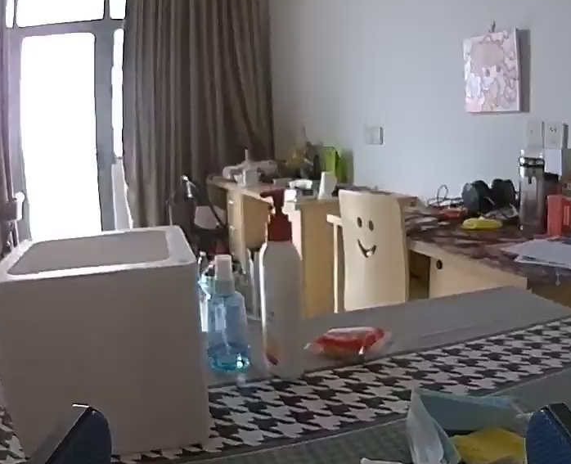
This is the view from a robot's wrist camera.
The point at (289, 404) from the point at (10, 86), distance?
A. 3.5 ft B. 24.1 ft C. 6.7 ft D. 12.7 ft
D

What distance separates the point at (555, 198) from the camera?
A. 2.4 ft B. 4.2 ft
B

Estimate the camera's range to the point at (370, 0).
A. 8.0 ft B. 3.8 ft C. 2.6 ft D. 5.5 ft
A

